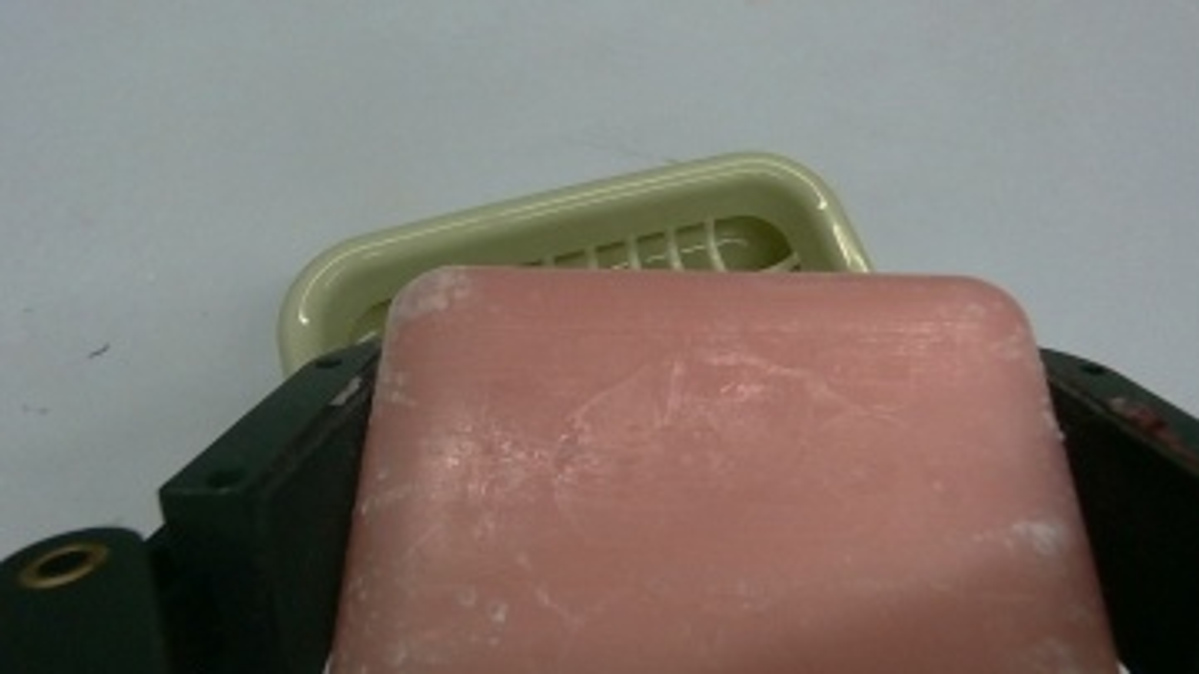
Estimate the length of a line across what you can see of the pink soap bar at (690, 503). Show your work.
True size: about 6.7 cm
Endpoints: (360, 503), (1074, 503)
Size in pixels = 1074 - 360 = 714 px
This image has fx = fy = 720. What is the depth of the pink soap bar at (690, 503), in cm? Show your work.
Distance = focal length * true size / size in pixels = 720 * 6.7 / 714 = 6.8 cm
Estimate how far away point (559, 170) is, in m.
0.197
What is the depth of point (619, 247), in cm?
16.8
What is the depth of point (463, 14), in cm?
21.5
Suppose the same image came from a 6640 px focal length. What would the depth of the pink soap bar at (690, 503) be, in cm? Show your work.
Distance = focal length * true size / size in pixels = 6640 * 6.7 / 714 = 62.3 cm
